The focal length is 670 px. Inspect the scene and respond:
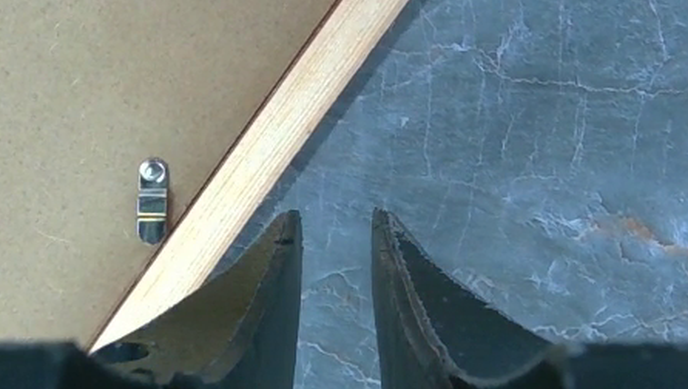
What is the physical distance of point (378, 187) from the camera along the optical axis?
0.669 feet

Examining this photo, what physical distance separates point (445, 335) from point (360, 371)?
14.3 centimetres

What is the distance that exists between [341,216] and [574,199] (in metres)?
0.075

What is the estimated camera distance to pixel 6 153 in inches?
6.81

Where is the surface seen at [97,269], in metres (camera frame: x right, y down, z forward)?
(-0.067, 0.020, 0.184)

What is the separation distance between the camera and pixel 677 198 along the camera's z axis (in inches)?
8.62

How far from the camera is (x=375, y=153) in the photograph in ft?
0.661

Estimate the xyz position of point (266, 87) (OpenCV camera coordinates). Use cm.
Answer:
(-2.1, -2.9, 18.0)

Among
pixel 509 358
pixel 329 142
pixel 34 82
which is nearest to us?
pixel 509 358

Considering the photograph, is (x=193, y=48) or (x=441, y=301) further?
(x=193, y=48)

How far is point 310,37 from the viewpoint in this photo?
179mm

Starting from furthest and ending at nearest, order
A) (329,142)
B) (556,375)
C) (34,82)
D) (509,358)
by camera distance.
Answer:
(329,142) → (34,82) → (509,358) → (556,375)

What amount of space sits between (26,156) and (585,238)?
169mm

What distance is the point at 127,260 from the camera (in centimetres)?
18.4

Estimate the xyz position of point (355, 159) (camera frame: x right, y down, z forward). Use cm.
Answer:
(0.4, -1.1, 20.1)

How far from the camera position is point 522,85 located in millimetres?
203

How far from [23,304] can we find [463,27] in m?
0.147

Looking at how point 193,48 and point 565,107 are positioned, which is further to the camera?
point 565,107

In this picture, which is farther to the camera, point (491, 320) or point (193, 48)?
point (193, 48)

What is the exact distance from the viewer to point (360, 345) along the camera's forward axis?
21.5 cm

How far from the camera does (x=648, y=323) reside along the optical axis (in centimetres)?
22.8

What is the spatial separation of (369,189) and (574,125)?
0.068 m

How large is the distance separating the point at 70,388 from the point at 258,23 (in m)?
0.152
